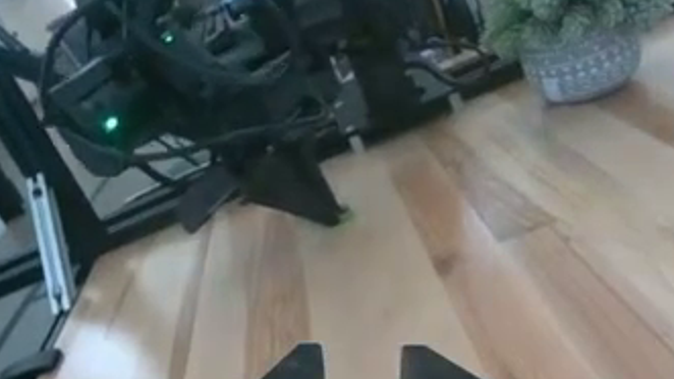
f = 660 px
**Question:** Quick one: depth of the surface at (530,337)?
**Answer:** It's about 33.7cm away.

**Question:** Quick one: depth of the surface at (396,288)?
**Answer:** It's about 42.6cm away.

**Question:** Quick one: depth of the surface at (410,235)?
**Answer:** It's about 48.2cm away.

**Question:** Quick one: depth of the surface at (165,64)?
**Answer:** It's about 49.3cm away.

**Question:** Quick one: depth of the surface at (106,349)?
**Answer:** It's about 50.3cm away.

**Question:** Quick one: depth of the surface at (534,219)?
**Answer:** It's about 43.8cm away.

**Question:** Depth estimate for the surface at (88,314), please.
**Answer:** Looks like 57.8cm.

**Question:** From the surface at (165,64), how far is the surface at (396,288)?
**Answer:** My estimate is 23.5cm.

